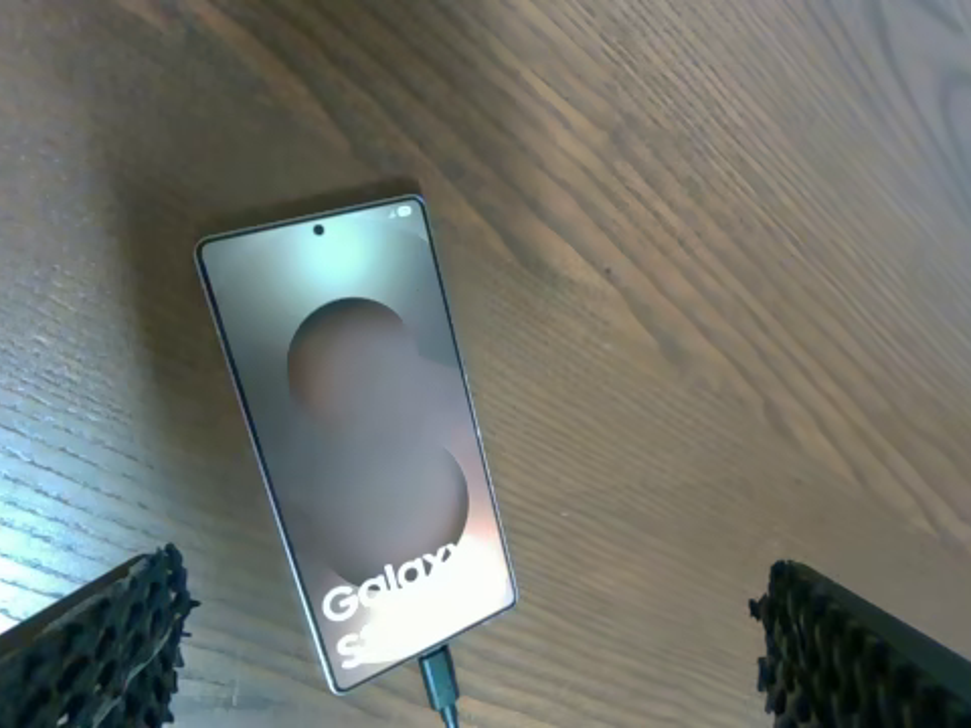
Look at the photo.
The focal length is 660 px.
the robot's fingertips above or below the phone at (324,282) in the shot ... below
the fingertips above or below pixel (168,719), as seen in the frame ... above
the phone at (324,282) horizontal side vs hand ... left
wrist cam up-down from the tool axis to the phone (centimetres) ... 0.2 up
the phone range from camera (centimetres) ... 21.4
